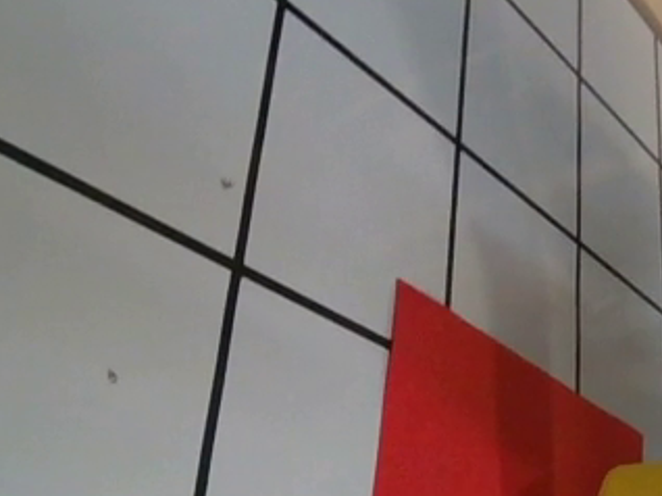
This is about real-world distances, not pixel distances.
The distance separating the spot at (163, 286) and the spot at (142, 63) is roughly 6.3 cm.
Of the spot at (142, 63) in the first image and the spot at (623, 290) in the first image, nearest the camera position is the spot at (142, 63) in the first image.
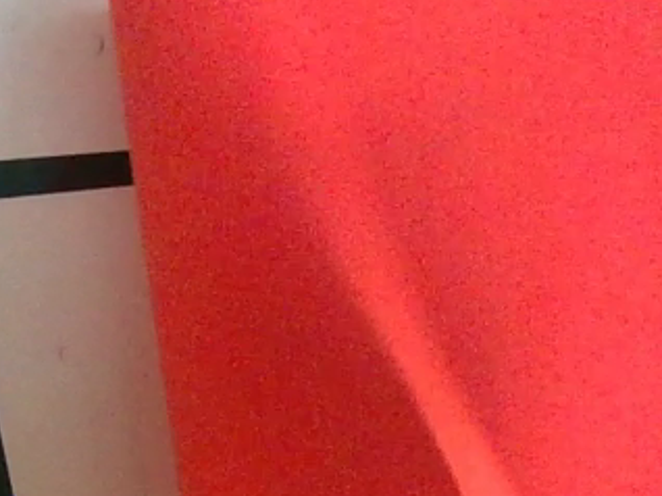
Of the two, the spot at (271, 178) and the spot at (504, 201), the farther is the spot at (504, 201).
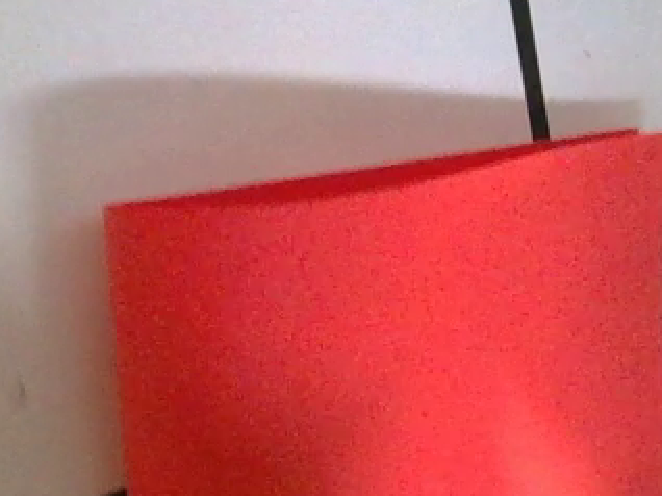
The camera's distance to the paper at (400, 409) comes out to 9.6 cm.
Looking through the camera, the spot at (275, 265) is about 8.6 cm away.
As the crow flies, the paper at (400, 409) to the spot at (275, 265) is 2.4 cm.
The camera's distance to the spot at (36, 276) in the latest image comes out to 7.7 cm.
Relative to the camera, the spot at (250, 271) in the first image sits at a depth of 24.4 cm.
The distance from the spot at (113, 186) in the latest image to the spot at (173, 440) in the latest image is 2.6 cm.
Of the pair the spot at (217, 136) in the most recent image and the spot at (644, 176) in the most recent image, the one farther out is the spot at (644, 176) in the most recent image.
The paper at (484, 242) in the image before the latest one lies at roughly 11.1 cm from the camera.
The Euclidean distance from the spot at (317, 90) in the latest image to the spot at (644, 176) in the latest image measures 6.0 cm.
